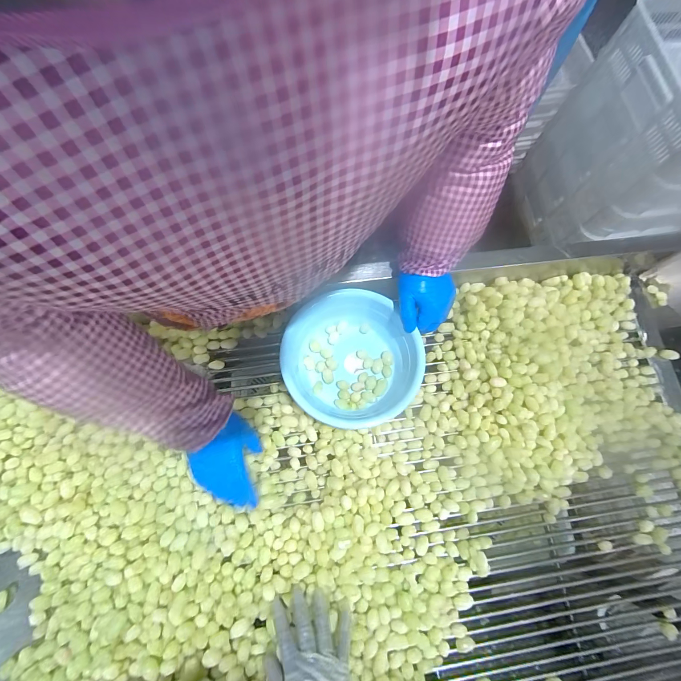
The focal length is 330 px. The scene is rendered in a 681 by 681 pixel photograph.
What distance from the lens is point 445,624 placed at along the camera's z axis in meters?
0.479

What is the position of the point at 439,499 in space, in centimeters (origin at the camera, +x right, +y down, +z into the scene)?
(15.9, 25.5, 53.2)

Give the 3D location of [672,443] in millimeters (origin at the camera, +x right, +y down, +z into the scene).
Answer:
(573, 178, 572)

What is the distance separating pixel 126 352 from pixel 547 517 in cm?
64.9

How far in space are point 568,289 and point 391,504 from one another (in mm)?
513

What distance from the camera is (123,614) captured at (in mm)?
433

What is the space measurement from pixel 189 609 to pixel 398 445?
1.221 ft

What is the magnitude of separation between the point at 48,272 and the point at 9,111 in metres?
0.069

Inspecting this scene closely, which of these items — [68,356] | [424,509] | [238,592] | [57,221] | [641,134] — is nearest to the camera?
[57,221]

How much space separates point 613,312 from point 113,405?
836 millimetres

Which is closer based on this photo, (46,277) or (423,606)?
(46,277)

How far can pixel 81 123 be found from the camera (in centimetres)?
12.0

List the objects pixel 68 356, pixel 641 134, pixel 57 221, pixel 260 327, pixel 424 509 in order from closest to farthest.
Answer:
1. pixel 57 221
2. pixel 68 356
3. pixel 424 509
4. pixel 260 327
5. pixel 641 134

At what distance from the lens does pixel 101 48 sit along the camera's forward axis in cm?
11.0

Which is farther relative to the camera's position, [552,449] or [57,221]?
[552,449]

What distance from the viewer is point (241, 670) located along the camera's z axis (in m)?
0.434

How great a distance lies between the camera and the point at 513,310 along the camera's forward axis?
1.961 feet

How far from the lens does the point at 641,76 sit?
70.2 cm

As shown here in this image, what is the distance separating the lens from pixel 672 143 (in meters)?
0.657

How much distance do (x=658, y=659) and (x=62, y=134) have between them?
2.891ft

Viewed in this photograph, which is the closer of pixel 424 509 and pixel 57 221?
pixel 57 221

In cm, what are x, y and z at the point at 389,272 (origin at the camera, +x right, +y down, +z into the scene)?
(8.1, -11.2, 54.6)

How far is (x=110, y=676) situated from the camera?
0.412 metres
